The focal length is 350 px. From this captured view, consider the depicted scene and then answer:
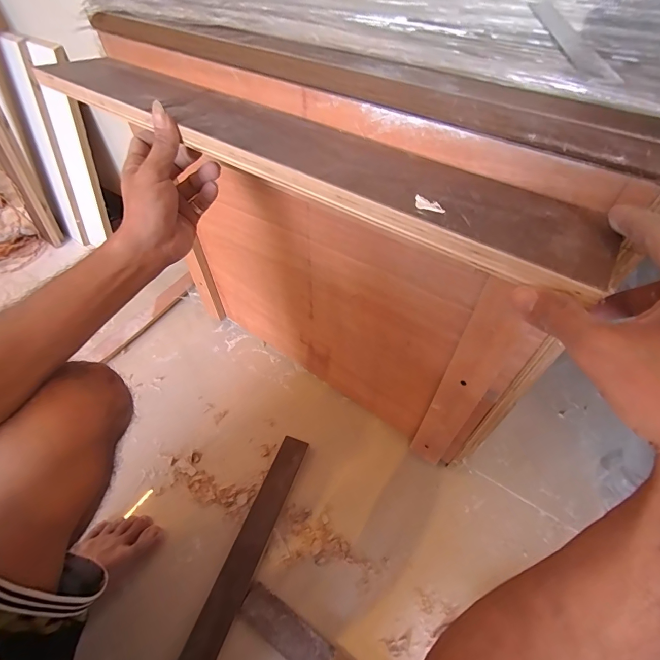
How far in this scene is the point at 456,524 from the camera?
594 mm

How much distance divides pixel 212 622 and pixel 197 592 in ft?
0.190

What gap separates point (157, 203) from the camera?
0.332m

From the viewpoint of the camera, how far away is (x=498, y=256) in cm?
22.0

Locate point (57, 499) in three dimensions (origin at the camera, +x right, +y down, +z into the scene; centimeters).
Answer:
(-26.2, 16.3, 34.0)

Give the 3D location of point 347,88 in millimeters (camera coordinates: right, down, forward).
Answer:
(16, -218, 313)

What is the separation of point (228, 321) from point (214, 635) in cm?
60.7

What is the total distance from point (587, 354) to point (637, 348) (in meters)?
0.019

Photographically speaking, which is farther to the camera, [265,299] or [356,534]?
[265,299]

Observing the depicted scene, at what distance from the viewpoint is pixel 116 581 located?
21.56 inches

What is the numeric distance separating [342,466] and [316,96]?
579 mm

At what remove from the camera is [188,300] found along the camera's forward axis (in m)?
0.914

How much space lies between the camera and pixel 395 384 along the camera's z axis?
57.7 centimetres

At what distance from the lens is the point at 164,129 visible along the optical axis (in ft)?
1.097

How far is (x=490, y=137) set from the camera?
0.885ft

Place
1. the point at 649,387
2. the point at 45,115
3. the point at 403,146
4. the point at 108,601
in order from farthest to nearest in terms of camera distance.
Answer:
the point at 45,115
the point at 108,601
the point at 403,146
the point at 649,387

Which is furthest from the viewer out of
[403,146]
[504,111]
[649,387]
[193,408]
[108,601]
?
[193,408]

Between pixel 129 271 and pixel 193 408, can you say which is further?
pixel 193 408

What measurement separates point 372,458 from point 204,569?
331mm

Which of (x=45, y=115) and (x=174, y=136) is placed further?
(x=45, y=115)

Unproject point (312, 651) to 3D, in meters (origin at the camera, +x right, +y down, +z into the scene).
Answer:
(-0.024, 0.444, 0.484)

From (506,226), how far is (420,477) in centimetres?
54.5

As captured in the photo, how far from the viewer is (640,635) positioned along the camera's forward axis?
145 millimetres
